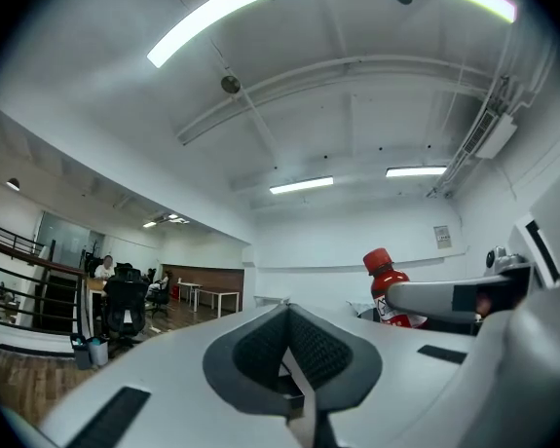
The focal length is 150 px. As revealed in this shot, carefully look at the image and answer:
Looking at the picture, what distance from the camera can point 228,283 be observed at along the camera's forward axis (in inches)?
193.14

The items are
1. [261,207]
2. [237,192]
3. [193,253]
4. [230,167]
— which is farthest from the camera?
[193,253]

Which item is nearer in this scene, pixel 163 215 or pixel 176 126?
pixel 176 126

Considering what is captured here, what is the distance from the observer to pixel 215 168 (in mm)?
3507

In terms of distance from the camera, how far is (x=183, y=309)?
412.7 centimetres

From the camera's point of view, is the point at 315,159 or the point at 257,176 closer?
the point at 315,159

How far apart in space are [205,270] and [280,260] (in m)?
3.372

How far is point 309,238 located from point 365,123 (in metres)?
3.117

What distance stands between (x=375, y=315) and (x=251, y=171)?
184.35 inches

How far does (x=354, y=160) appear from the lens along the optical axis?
2.985 metres

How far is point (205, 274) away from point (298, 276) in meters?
3.872

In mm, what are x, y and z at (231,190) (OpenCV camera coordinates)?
(-1363, -946, 3996)

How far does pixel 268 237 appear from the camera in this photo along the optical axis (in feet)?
15.350

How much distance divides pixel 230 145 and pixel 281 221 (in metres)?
2.637

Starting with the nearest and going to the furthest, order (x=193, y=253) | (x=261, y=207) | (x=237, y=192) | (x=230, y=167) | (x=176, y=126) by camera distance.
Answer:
(x=176, y=126) < (x=230, y=167) < (x=237, y=192) < (x=261, y=207) < (x=193, y=253)

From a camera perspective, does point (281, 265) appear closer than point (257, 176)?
No

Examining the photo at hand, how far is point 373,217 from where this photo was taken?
143.85 inches

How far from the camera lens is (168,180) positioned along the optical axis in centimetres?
232.6

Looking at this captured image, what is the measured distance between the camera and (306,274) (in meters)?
3.972

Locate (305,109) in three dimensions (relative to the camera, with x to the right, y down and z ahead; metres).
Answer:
(0.411, -1.958, 2.146)

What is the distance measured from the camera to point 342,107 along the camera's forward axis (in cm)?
200.6

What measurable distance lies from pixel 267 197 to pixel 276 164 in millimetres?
1300

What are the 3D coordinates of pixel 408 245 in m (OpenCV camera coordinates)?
(3.388, 0.551, 3.091)
